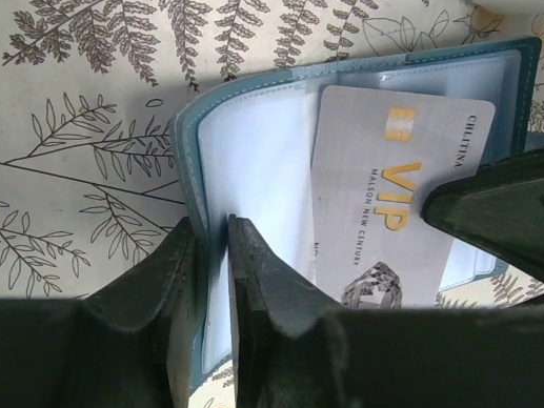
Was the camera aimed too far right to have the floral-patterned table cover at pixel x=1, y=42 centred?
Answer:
yes
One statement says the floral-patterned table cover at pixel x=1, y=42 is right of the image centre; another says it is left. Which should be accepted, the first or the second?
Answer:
the second
